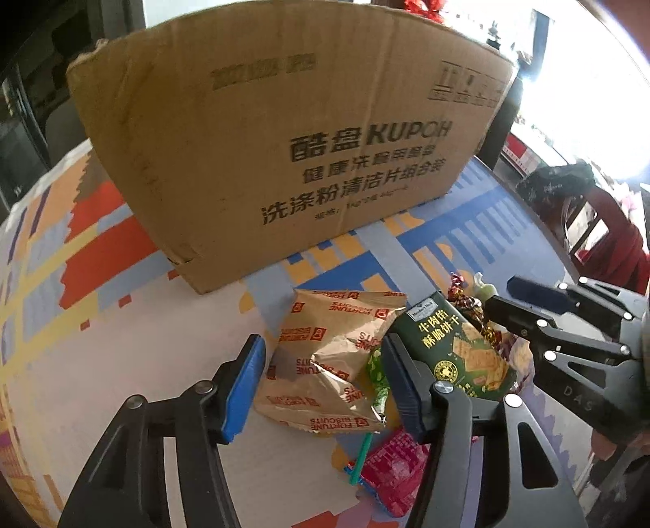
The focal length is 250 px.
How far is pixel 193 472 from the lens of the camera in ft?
0.13

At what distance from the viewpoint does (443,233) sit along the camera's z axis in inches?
7.52

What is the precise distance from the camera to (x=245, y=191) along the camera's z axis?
96 millimetres

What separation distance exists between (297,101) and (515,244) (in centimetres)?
24.1

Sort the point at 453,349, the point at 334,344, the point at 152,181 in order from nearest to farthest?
the point at 152,181 → the point at 334,344 → the point at 453,349

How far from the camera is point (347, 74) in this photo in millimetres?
66

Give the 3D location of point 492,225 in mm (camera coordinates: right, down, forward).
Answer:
(169, -50, 203)

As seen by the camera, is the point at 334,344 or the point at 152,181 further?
the point at 334,344

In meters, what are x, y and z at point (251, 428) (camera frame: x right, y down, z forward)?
(-0.040, 0.086, 0.118)

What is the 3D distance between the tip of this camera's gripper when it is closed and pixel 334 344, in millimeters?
30

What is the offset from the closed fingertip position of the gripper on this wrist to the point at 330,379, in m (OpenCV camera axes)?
(0.004, 0.006, -0.037)

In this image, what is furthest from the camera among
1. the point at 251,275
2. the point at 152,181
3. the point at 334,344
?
the point at 251,275

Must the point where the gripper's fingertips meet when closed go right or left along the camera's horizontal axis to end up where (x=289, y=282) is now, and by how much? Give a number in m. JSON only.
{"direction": "left", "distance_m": 0.021}

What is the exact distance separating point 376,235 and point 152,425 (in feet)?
0.58

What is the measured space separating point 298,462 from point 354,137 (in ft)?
0.55

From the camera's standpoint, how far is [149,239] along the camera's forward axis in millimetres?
170

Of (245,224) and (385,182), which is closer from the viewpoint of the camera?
(245,224)

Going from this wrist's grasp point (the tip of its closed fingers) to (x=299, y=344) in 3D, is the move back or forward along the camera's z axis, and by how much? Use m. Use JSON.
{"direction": "back", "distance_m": 0.024}

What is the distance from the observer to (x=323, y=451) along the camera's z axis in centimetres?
11.5

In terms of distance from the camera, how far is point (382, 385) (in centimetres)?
11.3

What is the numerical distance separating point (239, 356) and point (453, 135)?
173 mm

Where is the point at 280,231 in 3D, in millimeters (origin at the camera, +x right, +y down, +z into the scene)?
(-23, -25, 135)

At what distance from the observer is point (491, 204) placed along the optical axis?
21.8 cm

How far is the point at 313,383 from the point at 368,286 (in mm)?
85

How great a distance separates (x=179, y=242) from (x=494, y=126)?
2.216 feet

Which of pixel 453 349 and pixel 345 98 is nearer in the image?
pixel 345 98

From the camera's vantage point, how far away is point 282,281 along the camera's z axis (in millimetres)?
161
